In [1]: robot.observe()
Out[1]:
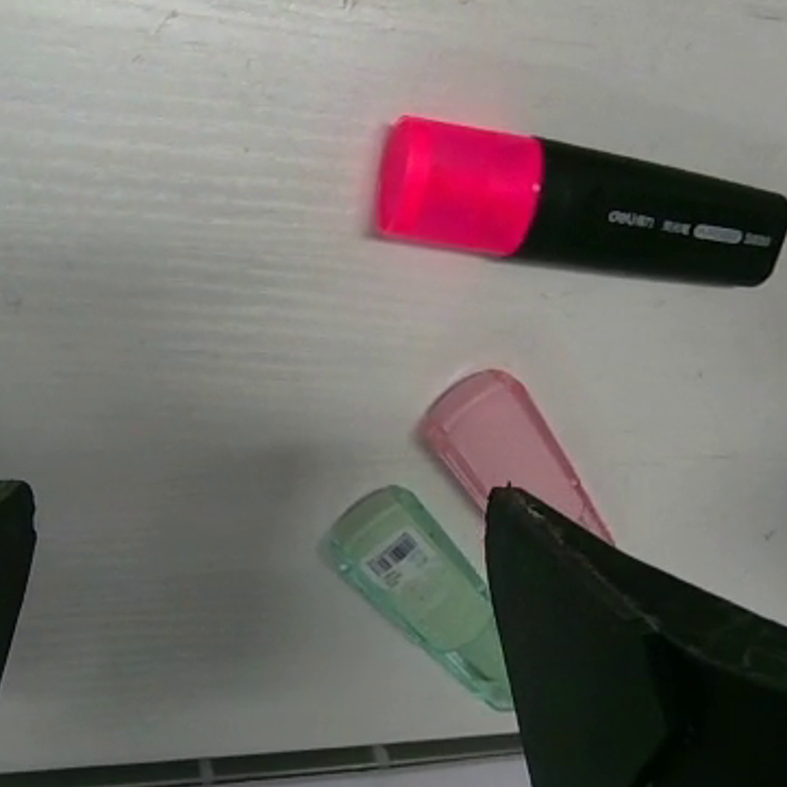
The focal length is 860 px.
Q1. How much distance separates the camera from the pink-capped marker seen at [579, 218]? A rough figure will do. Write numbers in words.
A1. One hundred ninety-three millimetres

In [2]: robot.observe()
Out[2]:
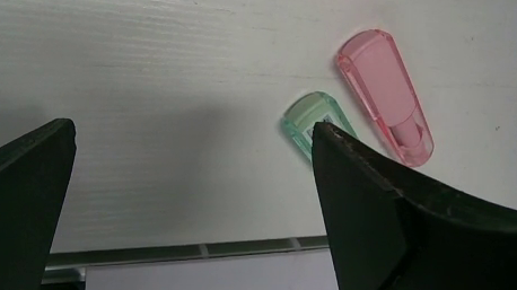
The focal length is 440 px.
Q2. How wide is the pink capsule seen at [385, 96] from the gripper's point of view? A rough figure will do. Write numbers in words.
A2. Twenty-six millimetres

